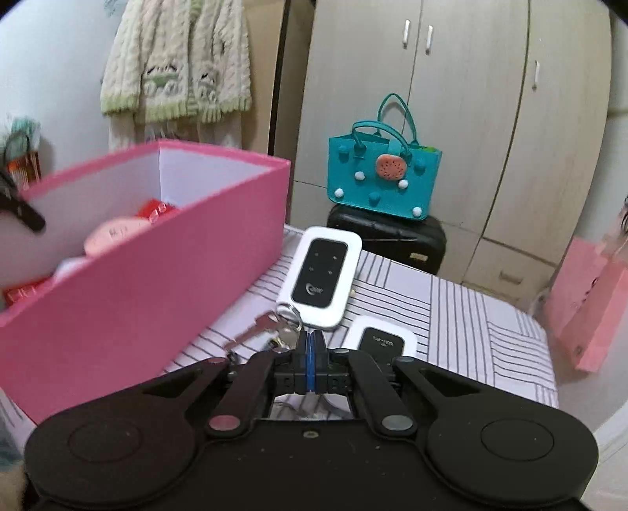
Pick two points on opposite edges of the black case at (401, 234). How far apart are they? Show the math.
Physical size ≈ 35.2 cm
Opposite edges: (330, 210), (445, 250)
Size in pixels = √((445 − 330)² + (250 − 210)²) = 122 px
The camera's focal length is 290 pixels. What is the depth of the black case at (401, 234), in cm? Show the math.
Distance from the camera = focal length × physical size / size in pixels = 290 × 35.2 / 122 = 83.7 cm
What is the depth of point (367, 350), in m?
0.219
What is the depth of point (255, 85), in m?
1.005
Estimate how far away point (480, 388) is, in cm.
6.7
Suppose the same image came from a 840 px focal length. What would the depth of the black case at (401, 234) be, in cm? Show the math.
Distance from the camera = focal length × physical size / size in pixels = 840 × 35.2 / 122 = 242.4 cm
